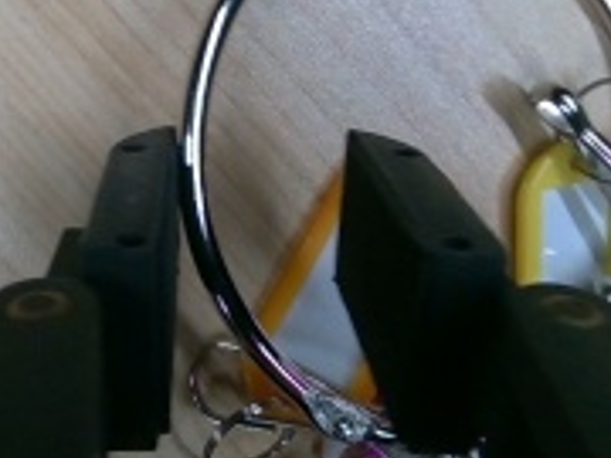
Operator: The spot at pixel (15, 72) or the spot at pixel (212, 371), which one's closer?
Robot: I'd say the spot at pixel (15, 72).
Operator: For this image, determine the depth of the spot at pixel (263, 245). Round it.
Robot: That's 5 inches.
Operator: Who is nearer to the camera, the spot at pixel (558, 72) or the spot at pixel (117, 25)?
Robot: the spot at pixel (117, 25)
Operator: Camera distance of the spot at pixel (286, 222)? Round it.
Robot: Its depth is about 5 inches.
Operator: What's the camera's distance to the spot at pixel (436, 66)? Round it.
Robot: Depth: 5 inches.
